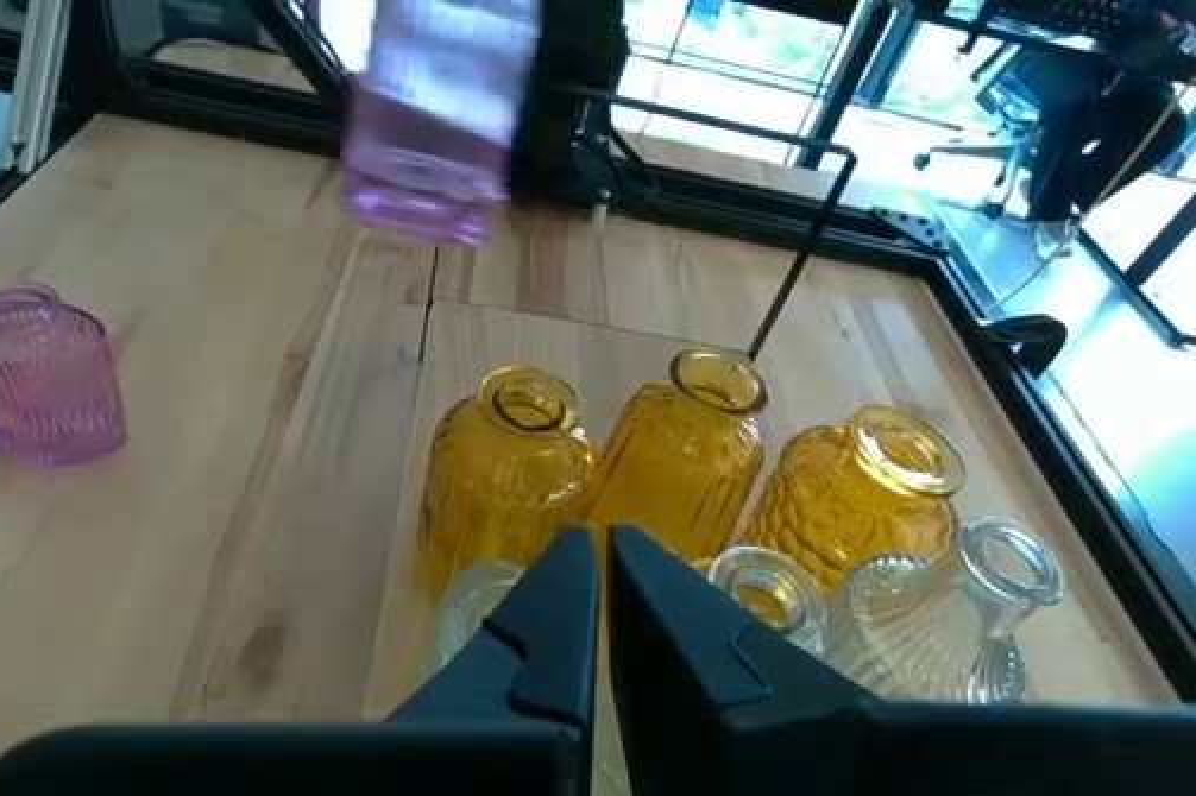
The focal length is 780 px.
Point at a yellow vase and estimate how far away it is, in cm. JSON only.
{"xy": [683, 455], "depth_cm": 27.4}
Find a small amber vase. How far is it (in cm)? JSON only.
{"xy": [514, 452], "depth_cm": 26.0}
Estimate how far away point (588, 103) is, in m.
0.62
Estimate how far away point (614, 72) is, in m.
0.59
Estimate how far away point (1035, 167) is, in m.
3.07
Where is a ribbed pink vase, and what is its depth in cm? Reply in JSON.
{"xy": [22, 343], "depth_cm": 33.4}
